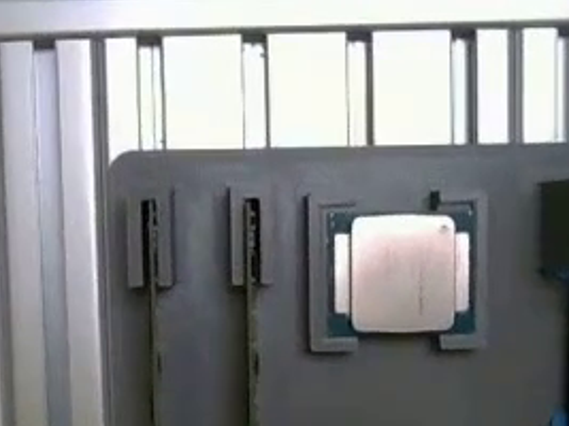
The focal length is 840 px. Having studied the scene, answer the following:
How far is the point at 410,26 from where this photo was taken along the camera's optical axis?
335 millimetres

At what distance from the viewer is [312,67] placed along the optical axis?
0.33m

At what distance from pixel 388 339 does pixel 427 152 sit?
7.2 cm

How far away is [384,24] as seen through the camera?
333mm

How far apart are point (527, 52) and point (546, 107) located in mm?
22

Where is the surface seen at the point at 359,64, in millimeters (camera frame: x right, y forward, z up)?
(28, 333, 56)

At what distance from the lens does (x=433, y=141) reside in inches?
13.04

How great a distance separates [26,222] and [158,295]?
2.32 inches

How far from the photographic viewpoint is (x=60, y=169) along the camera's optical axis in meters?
0.32

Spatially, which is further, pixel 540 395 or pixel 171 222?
pixel 540 395

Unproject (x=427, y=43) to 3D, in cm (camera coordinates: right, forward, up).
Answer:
(5.3, 33.4, 6.4)

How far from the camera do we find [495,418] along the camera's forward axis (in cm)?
32.1

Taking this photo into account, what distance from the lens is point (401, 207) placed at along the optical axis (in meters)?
0.32

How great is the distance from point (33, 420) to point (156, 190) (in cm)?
10.3

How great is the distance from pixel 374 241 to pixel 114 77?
116 mm

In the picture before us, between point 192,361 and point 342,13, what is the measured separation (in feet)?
0.47

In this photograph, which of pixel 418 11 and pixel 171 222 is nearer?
pixel 171 222

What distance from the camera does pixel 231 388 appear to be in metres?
0.31

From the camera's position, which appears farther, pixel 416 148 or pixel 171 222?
pixel 416 148

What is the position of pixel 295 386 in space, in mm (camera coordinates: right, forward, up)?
(4, 314, -66)

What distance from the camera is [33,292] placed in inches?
12.43
